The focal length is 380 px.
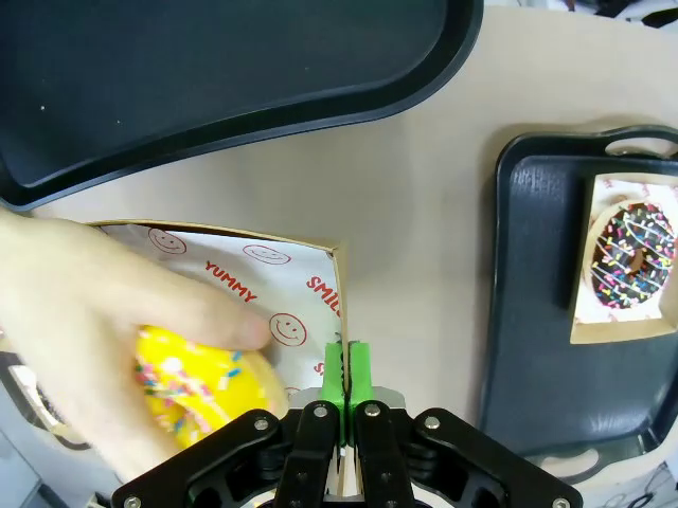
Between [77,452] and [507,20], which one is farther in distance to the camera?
[77,452]

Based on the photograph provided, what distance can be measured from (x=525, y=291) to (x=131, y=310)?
11.72 inches

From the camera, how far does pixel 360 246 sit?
12.52 inches

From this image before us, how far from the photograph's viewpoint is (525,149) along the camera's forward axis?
254mm

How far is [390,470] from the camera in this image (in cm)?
7.8

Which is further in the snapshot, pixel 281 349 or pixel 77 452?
pixel 77 452

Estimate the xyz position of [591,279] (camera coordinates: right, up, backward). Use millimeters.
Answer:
(200, -14, -259)

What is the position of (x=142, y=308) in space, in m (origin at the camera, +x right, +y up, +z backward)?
(-0.082, -0.019, -0.146)

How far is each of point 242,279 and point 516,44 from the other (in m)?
0.258

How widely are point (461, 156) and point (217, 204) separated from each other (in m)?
0.206

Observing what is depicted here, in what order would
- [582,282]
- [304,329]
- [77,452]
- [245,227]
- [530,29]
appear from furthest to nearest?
[77,452] > [245,227] > [582,282] > [530,29] > [304,329]

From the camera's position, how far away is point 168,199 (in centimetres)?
32.3

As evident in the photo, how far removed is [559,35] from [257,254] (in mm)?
278

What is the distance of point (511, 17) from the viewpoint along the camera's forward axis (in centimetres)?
22.8

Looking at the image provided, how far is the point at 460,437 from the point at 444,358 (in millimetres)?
276

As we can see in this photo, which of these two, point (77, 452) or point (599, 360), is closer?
point (599, 360)

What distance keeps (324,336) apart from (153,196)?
255mm

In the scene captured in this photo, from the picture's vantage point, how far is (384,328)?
0.347 m

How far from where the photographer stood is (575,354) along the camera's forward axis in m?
0.325

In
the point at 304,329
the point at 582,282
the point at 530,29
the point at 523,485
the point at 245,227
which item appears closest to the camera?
the point at 523,485

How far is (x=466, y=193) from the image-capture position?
289mm

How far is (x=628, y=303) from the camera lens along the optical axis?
0.258 metres

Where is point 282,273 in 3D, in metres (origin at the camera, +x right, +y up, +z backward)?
(-0.022, -0.004, -0.145)
